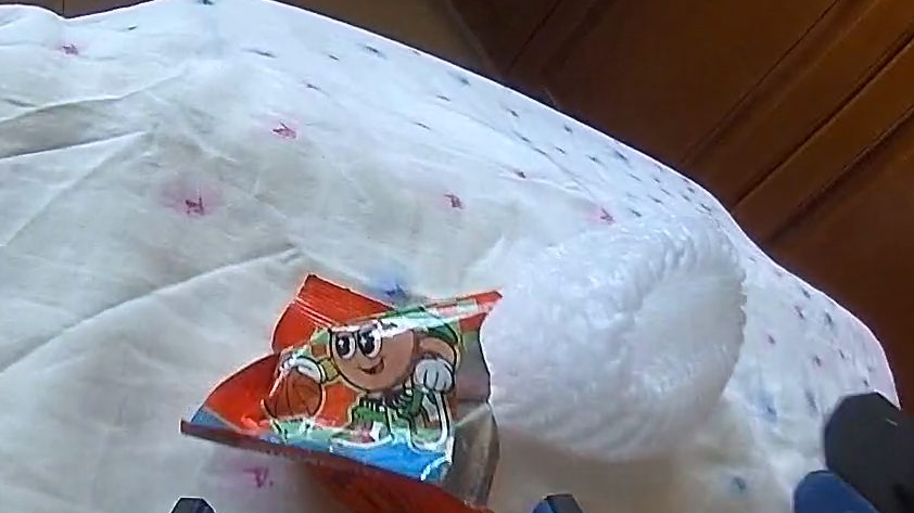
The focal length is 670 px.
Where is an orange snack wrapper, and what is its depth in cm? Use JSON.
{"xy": [373, 393], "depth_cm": 12.6}
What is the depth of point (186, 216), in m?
0.16
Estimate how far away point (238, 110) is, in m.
0.19
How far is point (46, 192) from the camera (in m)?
0.15
